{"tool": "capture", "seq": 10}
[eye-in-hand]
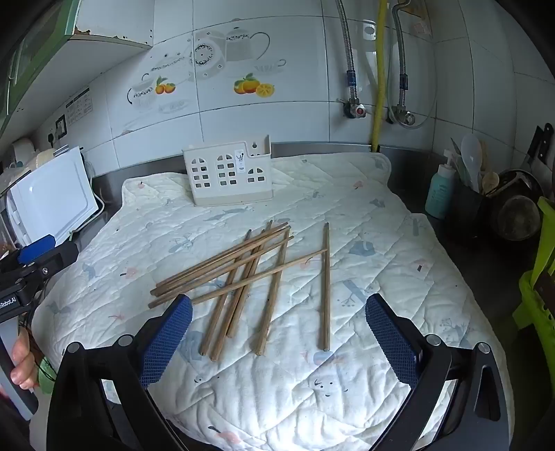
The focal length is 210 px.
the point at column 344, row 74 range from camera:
393 millimeters
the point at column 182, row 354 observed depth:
191 millimeters
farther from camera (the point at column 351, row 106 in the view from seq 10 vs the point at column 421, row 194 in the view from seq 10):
The point at column 421, row 194 in the view from seq 10
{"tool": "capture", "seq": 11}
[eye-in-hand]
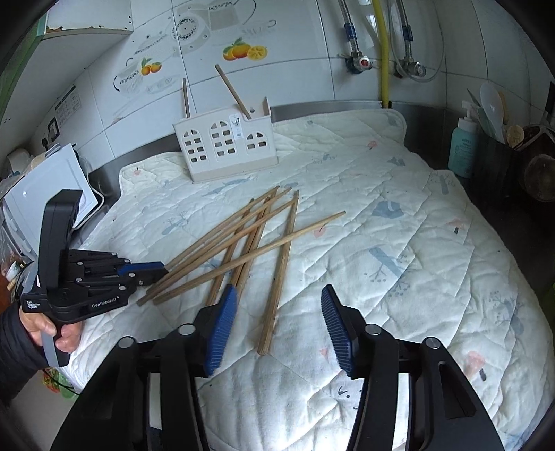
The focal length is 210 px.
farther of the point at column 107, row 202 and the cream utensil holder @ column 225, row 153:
The point at column 107, row 202
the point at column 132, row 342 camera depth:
62 millimeters
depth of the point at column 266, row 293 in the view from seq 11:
189 millimeters
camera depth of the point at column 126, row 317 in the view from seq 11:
186 millimeters
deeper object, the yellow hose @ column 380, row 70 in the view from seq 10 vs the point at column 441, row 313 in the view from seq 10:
The yellow hose @ column 380, row 70 in the view from seq 10
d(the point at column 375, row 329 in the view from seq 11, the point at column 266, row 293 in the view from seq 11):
126 millimeters
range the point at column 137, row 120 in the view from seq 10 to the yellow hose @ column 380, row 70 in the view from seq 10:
666 millimeters
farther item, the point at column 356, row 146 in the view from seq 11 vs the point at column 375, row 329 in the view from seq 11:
The point at column 356, row 146 in the view from seq 11
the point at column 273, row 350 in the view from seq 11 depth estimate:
146 millimeters
